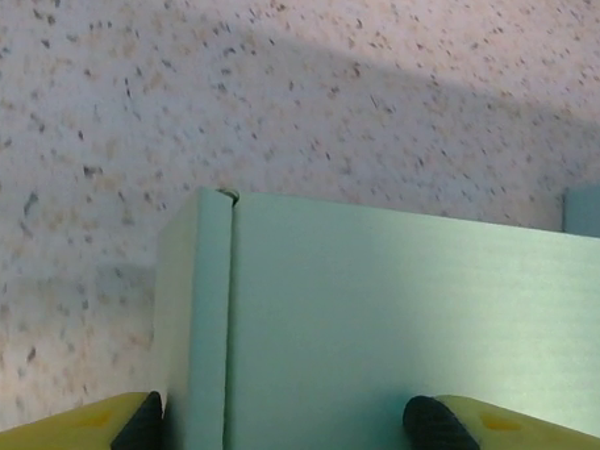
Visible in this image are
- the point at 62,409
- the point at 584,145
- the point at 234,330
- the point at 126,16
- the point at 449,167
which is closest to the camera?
the point at 234,330

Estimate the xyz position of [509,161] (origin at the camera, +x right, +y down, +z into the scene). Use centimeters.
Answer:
(9.3, -2.8, 22.9)

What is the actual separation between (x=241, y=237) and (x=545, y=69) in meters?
0.224

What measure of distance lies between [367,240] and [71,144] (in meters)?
0.096

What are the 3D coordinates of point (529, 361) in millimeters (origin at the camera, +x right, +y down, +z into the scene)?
(49, 29, 109)

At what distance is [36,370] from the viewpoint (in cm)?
13.2

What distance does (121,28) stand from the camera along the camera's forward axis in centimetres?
15.7

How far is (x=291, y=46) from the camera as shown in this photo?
0.185 meters

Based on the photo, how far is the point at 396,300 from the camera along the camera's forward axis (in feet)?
0.318

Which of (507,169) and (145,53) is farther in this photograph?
(507,169)

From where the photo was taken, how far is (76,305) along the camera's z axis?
0.139 metres

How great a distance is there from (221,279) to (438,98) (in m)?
0.162

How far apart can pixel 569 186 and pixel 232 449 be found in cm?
22.4

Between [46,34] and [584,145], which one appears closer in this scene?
[46,34]

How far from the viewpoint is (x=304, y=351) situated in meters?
0.087

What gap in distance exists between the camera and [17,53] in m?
0.142

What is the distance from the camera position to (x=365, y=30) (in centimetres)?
20.2

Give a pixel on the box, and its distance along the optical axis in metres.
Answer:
(394,354), 0.095 metres
